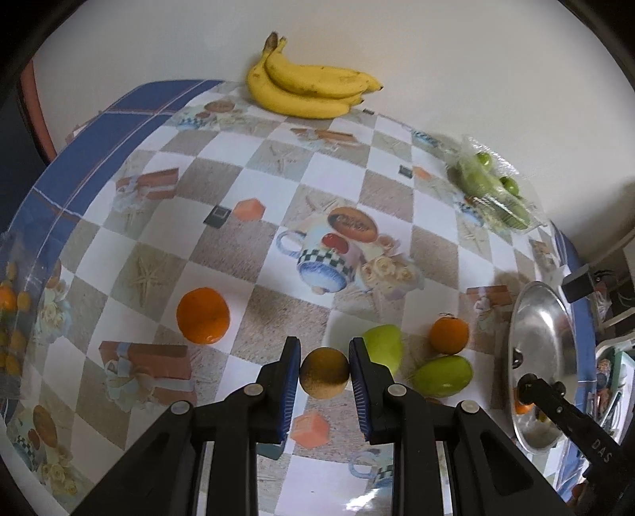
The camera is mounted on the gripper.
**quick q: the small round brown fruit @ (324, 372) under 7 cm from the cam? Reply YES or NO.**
NO

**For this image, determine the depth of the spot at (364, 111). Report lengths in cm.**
35.7 cm

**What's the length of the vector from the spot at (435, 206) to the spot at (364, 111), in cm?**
23.3 cm

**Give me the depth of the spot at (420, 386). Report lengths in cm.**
17.2 cm

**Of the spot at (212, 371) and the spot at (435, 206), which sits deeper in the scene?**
The spot at (435, 206)

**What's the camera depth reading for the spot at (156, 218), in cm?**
19.9 cm

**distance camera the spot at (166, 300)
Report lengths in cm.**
17.4 cm

